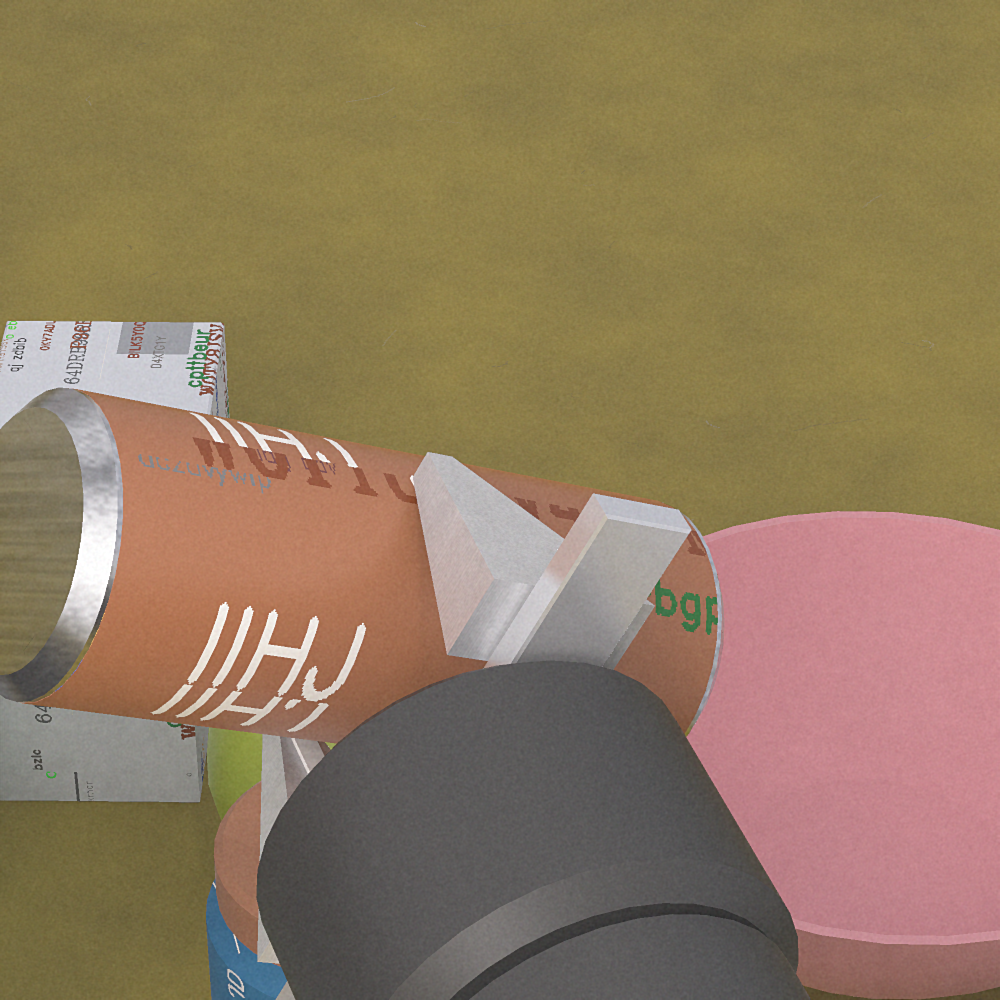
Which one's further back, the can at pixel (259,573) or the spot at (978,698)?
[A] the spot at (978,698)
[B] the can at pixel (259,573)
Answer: [A] the spot at (978,698)
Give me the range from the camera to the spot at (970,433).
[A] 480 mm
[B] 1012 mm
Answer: [B] 1012 mm
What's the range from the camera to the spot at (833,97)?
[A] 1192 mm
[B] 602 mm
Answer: [A] 1192 mm
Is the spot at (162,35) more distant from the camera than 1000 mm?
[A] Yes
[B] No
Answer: [A] Yes
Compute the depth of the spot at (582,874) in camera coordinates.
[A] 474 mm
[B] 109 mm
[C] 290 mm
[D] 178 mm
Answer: [A] 474 mm
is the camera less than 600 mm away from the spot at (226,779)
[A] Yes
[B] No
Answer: [B] No
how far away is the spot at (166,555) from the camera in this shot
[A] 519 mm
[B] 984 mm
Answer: [A] 519 mm
